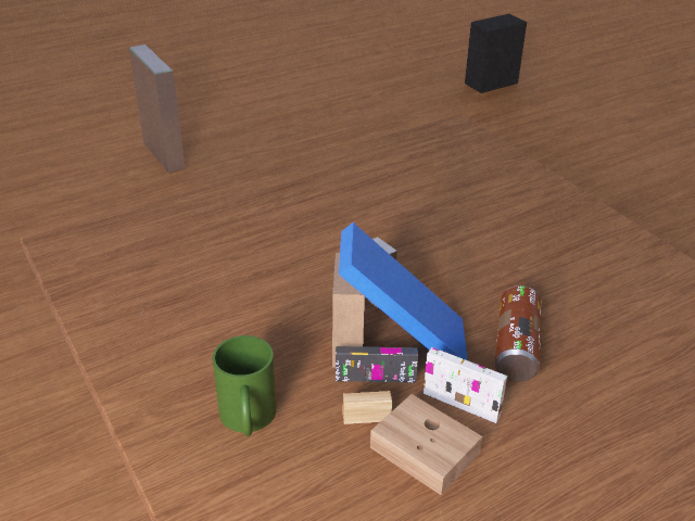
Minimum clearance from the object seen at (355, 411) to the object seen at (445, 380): 5.1 cm
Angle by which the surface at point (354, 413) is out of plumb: 0°
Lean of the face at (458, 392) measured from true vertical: 0°
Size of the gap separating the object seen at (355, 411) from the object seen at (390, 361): 4.7 cm
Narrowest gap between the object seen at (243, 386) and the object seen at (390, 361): 8.0 cm
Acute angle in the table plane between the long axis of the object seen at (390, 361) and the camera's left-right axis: 1°
